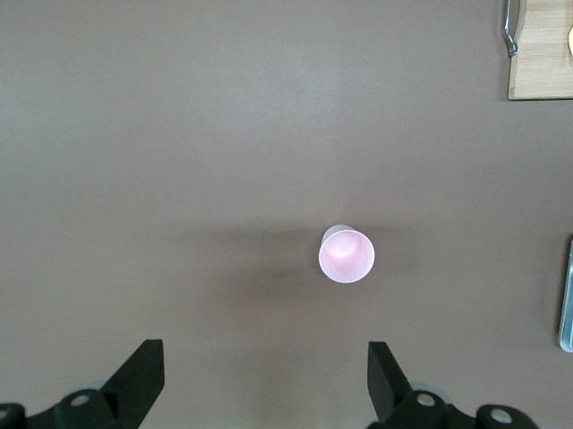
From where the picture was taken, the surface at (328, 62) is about 507 millimeters away.
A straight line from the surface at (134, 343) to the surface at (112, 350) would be 44 millimeters long.
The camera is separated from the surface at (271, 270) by 573 millimeters.
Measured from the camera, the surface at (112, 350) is 611 millimeters away.
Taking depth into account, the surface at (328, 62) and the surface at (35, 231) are 544 millimeters apart.
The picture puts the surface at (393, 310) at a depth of 582 millimeters.
